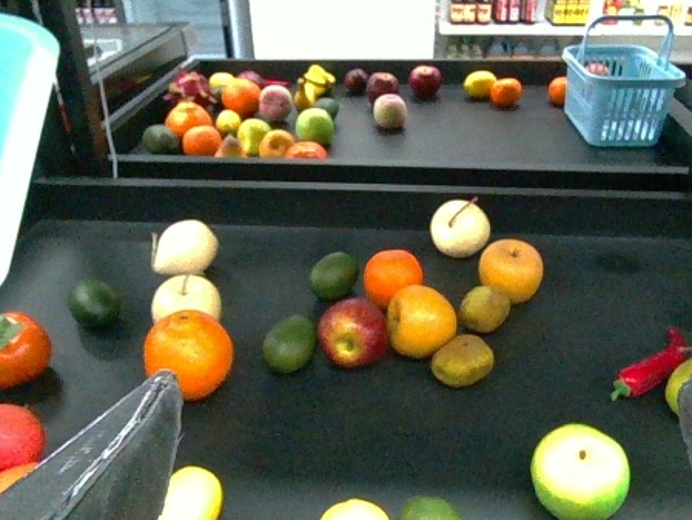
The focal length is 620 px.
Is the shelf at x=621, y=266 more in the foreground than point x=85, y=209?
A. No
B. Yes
B. Yes
